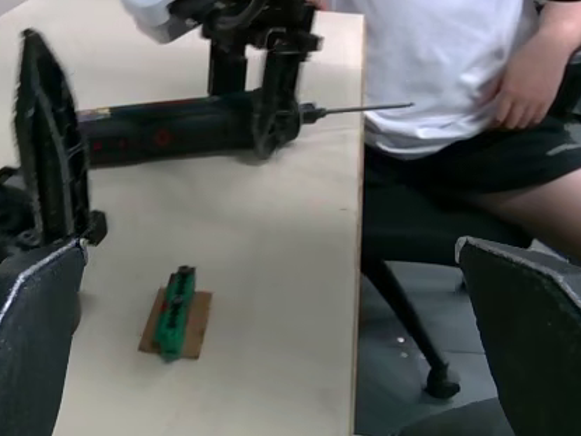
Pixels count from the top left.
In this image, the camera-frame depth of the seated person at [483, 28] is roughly 84.3cm.
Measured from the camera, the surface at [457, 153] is 88.6cm away.
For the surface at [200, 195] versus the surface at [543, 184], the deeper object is the surface at [543, 184].
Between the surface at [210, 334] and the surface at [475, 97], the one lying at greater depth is the surface at [475, 97].
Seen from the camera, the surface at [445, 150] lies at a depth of 88.9cm.
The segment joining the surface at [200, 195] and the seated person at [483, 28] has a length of 66.3cm.
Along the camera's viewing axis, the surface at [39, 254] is 8.2cm out.
